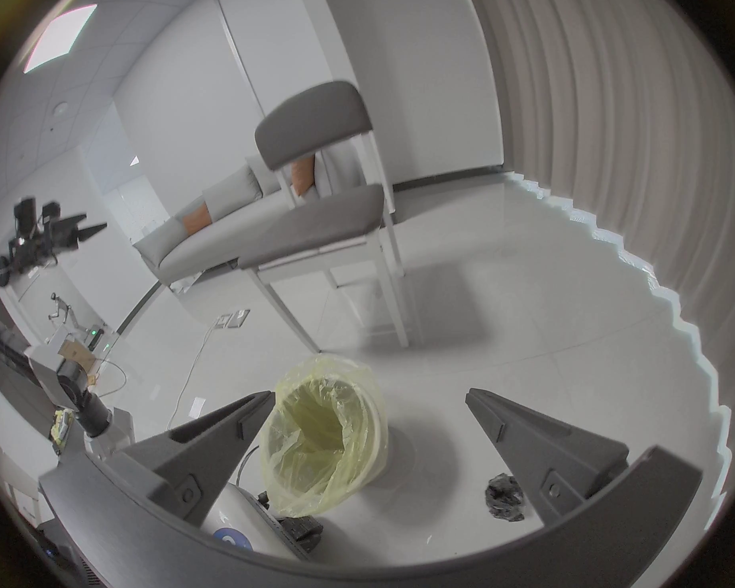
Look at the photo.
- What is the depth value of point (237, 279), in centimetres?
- around 151.9 cm
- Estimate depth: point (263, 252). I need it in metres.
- around 0.438 m
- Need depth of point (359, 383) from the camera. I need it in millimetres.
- around 366 mm
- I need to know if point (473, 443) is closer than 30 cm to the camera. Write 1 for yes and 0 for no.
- 0
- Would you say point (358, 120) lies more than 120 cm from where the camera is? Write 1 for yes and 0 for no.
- 0
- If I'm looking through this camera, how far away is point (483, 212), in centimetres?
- around 114.8 cm
